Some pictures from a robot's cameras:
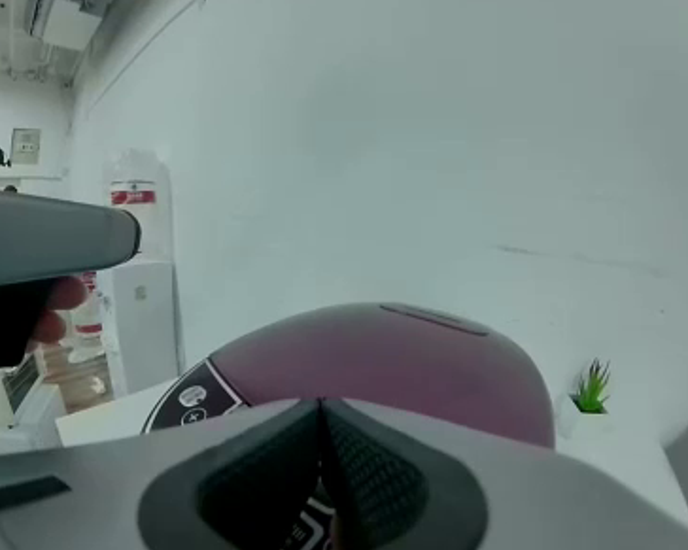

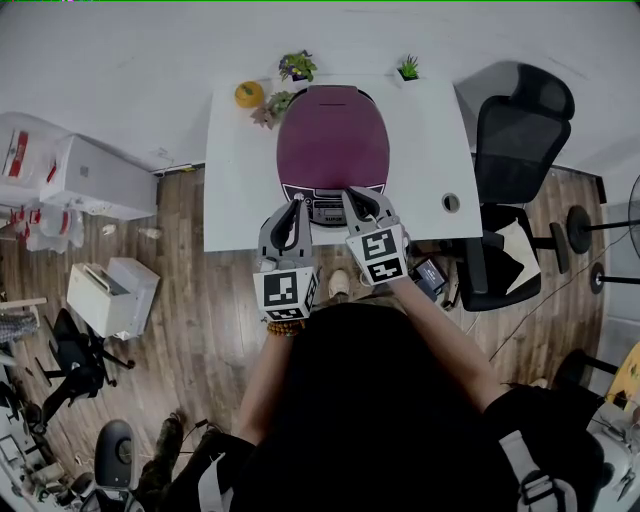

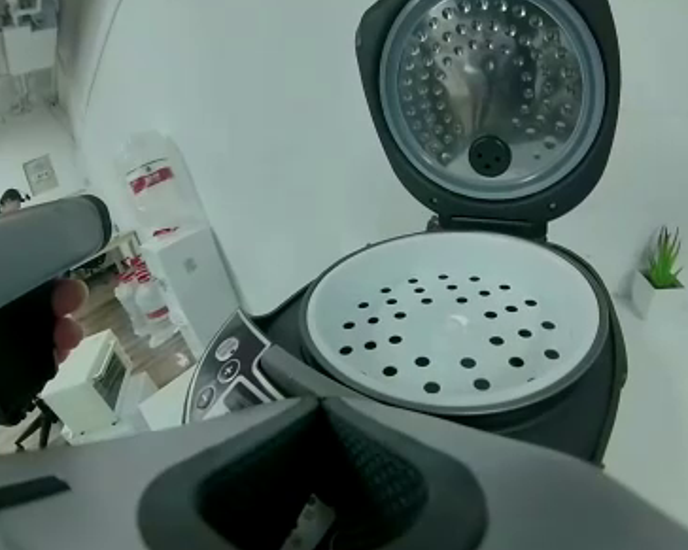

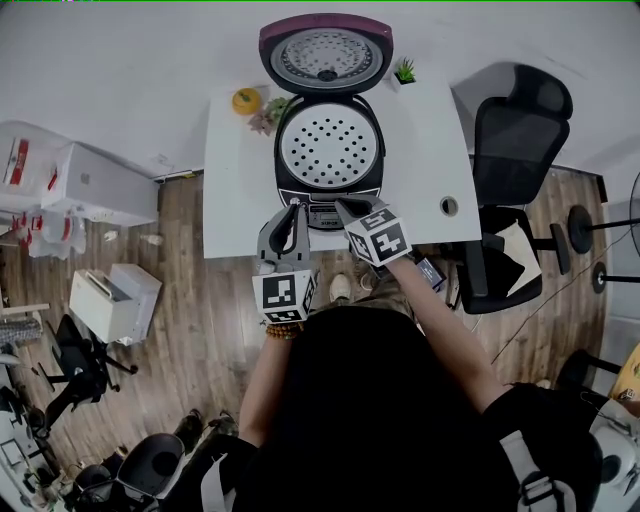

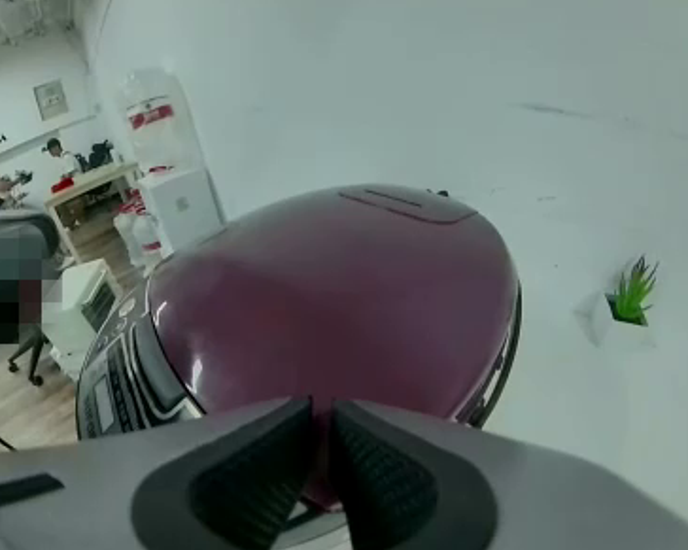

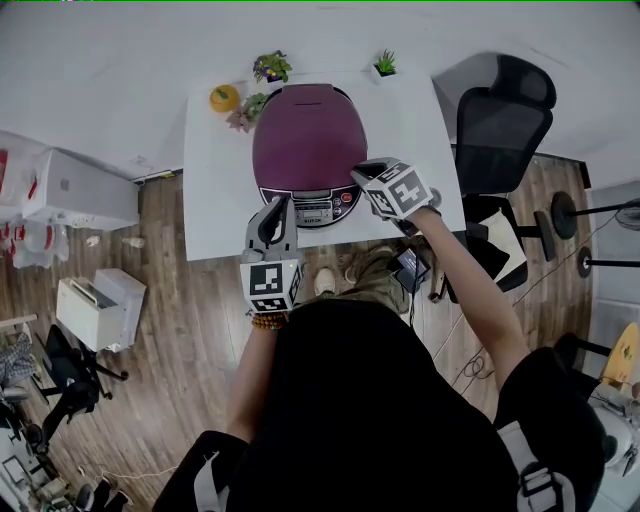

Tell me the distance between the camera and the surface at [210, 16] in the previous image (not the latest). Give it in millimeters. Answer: ~656 mm
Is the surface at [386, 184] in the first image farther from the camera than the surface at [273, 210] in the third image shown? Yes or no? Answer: no
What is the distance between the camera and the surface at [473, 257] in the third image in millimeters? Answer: ~289 mm
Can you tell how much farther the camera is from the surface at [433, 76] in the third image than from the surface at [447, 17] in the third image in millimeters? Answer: ~50 mm
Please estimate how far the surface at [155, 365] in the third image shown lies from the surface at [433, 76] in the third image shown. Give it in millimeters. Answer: ~2277 mm
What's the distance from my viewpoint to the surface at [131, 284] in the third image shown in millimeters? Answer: ~1911 mm
